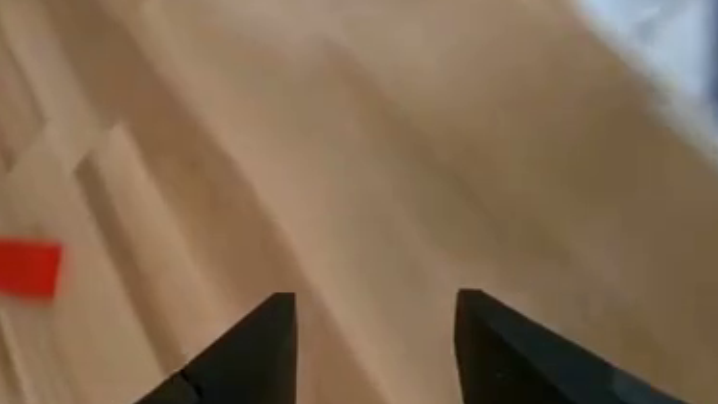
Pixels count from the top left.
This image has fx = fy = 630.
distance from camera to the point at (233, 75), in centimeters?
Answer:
29.8 cm
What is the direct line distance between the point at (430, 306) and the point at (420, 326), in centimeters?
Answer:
0.8 cm
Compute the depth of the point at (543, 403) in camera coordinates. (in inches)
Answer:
2.8 in
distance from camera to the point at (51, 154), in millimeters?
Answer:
349 mm
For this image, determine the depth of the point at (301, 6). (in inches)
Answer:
11.3 in
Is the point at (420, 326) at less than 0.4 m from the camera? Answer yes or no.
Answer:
yes
